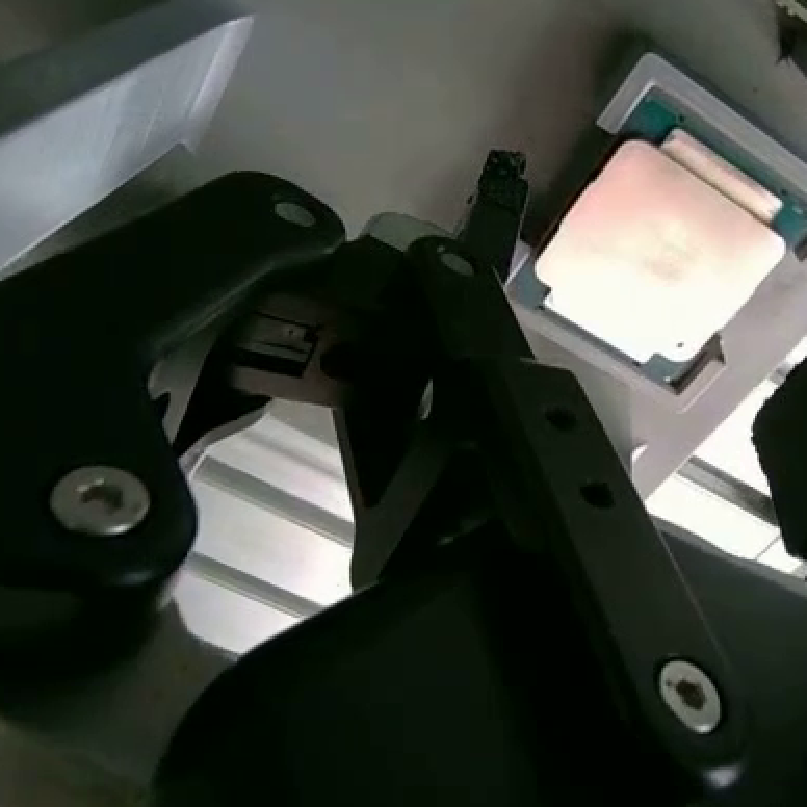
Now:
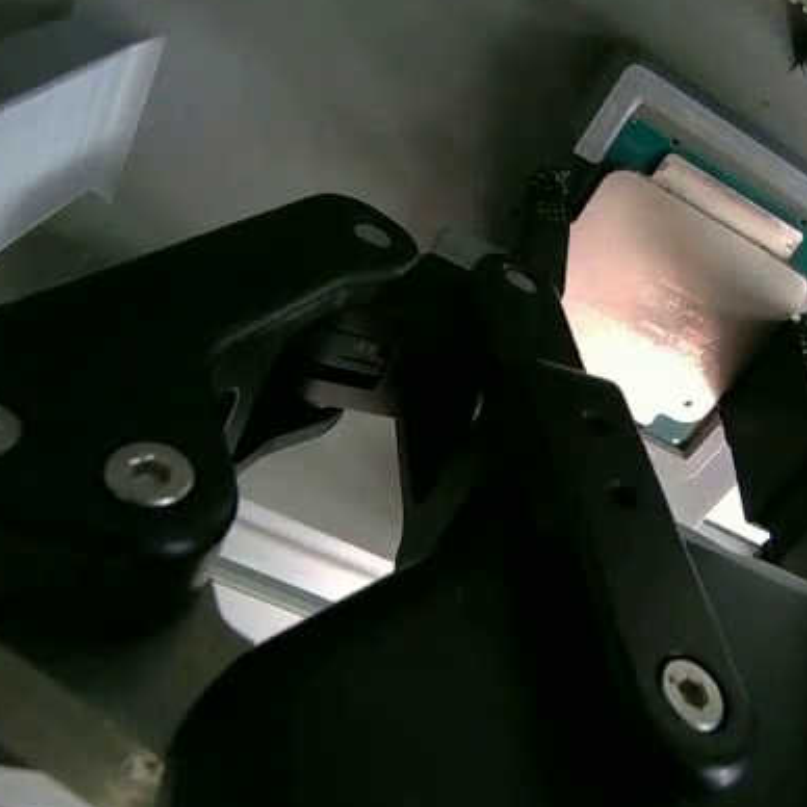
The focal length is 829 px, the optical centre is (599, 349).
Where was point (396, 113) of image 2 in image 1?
[446, 88]
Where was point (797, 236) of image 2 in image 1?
[777, 203]
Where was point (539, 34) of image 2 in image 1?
[570, 26]
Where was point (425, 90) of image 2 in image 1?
[472, 70]
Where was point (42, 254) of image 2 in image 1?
[132, 202]
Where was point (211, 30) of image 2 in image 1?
[295, 13]
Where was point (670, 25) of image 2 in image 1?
[679, 23]
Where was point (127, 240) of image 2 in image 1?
hidden
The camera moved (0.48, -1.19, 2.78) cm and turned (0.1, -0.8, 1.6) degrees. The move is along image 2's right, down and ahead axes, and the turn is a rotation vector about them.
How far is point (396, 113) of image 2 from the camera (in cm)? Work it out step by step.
Same point in image 1: (446, 88)
Lens distortion: small
With the camera's turn undone = (446, 88) rotated by (-0.1, 0.8, -1.6) degrees = (451, 94)
Disparity in x = 451 − 396 = 55 px
Pixels from centre = 451 − 599 = -148 px
Depth = (focal length × move right − pixels from centre × move ahead) ÷ disparity = (829 × 0.48 − (-148) × 2.78) ÷ 55 = (397.92 − (-411.44)) ÷ 55 = 809.36 ÷ 55 = 14.7 cm
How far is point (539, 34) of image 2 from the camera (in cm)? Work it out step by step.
Same point in image 1: (570, 26)
Lens distortion: small
With the camera's turn undone = (570, 26) rotated by (-0.1, 0.8, -1.6) degrees = (573, 29)
Disparity in x = 573 − 539 = 34 px
Pixels from centre = 573 − 599 = -26 px
Depth = (focal length × move right − pixels from centre × move ahead) ÷ disparity = (829 × 0.48 − (-26) × 2.78) ÷ 34 = (397.92 − (-72.28)) ÷ 34 = 470.2 ÷ 34 = 13.8 cm
